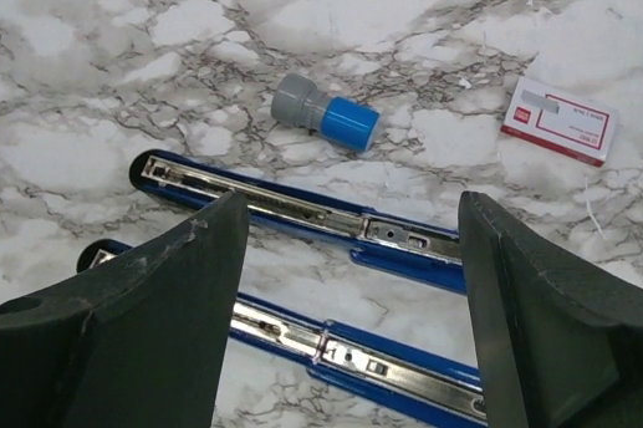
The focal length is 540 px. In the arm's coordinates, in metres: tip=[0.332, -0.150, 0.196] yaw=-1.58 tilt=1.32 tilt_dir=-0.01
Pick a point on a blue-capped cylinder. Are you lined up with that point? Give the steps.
Blue-capped cylinder: at (305, 107)
Spot straight below the gripper: (362, 303)
Error right in the image ≈ -0.036 m
Error up in the image ≈ 0.112 m
Image right, in the arm's axes = (cos(yaw), sin(yaw)) = (cos(-1.58), sin(-1.58)) = (-0.009, -1.000)
Image up, in the arm's axes = (-sin(yaw), cos(yaw)) = (1.000, -0.009)
Move = error right × image right + error up × image up = -0.036 × (-0.009, -1.000) + 0.112 × (1.000, -0.009) = (0.112, 0.035) m
New position = tip + move = (0.332, -0.150) + (0.112, 0.035) = (0.444, -0.115) m
Length of the move = √(0.112² + 0.035²) = 0.117 m
Lined up (within 0.02 m)? 0.117 ≥ 0.02, so no
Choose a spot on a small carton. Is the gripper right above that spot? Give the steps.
Small carton: at (561, 122)
Spot straight below the gripper: (362, 303)
Error right in the image ≈ 0.128 m
Error up in the image ≈ 0.109 m
Image right, in the arm's axes = (cos(yaw), sin(yaw)) = (cos(-1.58), sin(-1.58)) = (-0.009, -1.000)
Image up, in the arm's axes = (-sin(yaw), cos(yaw)) = (1.000, -0.009)
Move = error right × image right + error up × image up = 0.128 × (-0.009, -1.000) + 0.109 × (1.000, -0.009) = (0.108, -0.129) m
New position = tip + move = (0.332, -0.150) + (0.108, -0.129) = (0.440, -0.279) m
Length of the move = √(0.108² + (-0.129)²) = 0.168 m
Lined up (within 0.02 m)? 0.168 ≥ 0.02, so no
